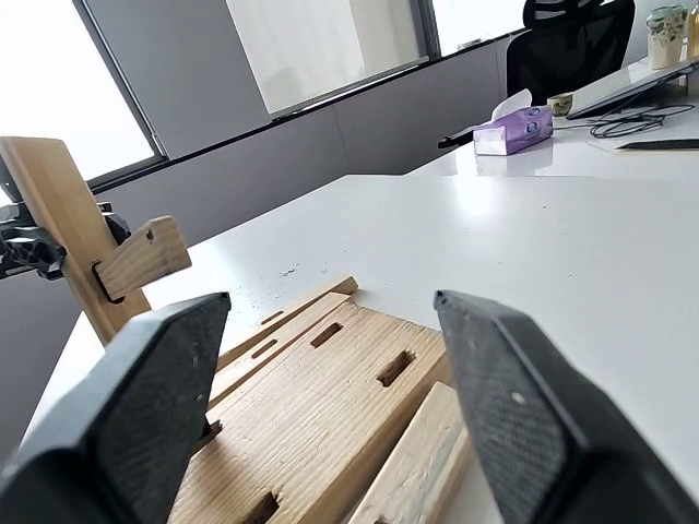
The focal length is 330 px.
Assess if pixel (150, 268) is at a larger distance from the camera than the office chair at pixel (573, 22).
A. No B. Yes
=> A. No
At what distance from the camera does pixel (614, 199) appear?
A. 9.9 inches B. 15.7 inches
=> B. 15.7 inches
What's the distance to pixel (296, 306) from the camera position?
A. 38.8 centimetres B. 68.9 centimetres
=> A. 38.8 centimetres
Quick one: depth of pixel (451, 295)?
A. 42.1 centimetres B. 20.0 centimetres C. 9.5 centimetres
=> C. 9.5 centimetres
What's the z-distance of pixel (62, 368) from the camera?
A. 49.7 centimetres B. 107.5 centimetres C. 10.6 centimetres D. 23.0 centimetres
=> A. 49.7 centimetres
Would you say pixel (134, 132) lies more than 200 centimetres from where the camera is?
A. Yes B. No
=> B. No
